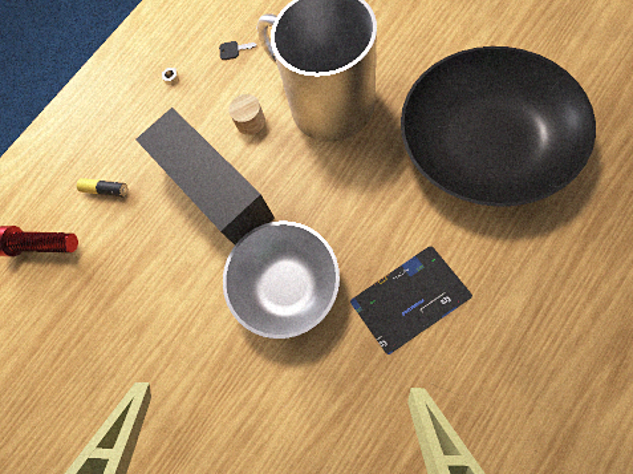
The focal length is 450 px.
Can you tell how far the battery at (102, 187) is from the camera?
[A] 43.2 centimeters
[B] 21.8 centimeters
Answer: [A] 43.2 centimeters
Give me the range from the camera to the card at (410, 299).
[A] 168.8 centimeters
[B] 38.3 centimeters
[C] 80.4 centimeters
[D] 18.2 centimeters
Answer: [B] 38.3 centimeters
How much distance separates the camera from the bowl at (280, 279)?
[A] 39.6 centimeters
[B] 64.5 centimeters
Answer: [A] 39.6 centimeters
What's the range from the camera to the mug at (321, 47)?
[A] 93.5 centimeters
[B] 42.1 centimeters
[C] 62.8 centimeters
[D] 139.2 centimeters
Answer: [B] 42.1 centimeters
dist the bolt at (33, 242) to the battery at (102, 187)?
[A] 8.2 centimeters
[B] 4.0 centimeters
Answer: [A] 8.2 centimeters
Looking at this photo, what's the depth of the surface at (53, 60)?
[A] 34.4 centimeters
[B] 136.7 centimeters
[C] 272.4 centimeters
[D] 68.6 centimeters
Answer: [B] 136.7 centimeters
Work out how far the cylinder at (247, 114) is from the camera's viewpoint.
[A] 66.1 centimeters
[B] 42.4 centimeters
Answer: [B] 42.4 centimeters
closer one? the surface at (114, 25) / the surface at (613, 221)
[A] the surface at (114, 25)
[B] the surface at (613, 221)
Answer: [B] the surface at (613, 221)
